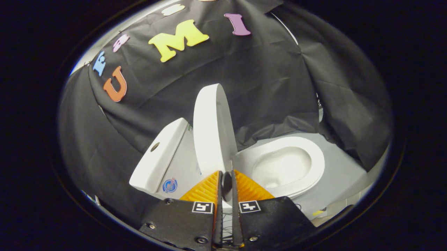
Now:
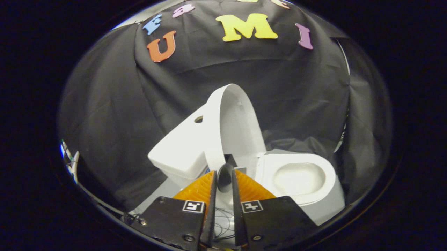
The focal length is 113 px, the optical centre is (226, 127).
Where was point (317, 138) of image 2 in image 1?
[295, 115]
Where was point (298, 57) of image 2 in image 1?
[239, 47]
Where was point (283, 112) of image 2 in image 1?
[248, 105]
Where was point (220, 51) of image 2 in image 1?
[164, 72]
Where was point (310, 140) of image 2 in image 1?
[289, 119]
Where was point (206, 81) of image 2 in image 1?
[165, 104]
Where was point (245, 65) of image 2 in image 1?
[191, 77]
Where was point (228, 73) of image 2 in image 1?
[179, 90]
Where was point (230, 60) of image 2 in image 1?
[176, 77]
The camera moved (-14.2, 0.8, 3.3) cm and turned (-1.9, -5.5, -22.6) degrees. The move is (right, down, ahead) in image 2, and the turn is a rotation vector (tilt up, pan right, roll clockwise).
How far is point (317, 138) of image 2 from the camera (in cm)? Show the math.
Match in image 1: (295, 115)
Lens distortion: too large to triangulate
Depth by eye ≈ 90.1 cm
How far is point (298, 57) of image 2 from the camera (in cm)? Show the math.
Match in image 1: (239, 47)
Lens distortion: too large to triangulate
Depth by eye ≈ 54.3 cm
